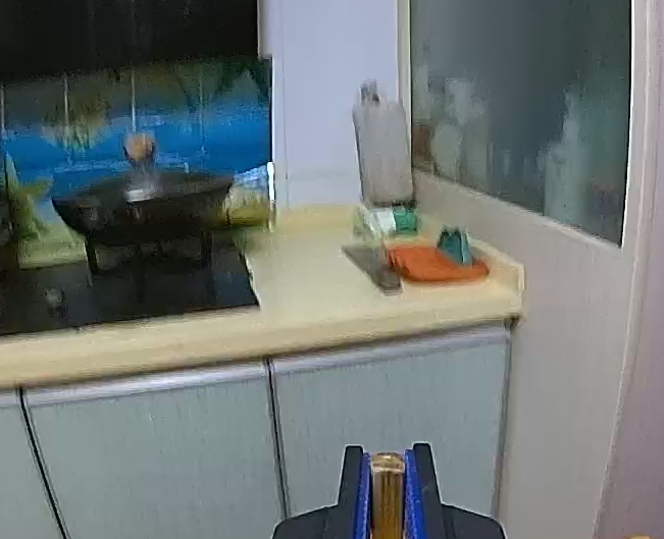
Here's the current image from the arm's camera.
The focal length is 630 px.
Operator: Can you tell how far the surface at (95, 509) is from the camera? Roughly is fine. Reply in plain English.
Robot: The surface at (95, 509) appears at a camera distance of 87 cm.
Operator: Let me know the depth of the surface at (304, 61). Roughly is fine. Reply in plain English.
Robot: The distance from the camera to the surface at (304, 61) is 133 cm.
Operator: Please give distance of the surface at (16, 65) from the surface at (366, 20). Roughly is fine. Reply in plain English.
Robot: The surface at (366, 20) lies at a distance from the surface at (16, 65) of about 75 cm.
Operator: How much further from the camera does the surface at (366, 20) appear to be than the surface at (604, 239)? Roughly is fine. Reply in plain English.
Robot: Compared with the surface at (604, 239), the surface at (366, 20) is farther from the lens by 60 cm.
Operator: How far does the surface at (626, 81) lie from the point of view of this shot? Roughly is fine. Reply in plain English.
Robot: The camera sees the surface at (626, 81) at a depth of 65 cm.
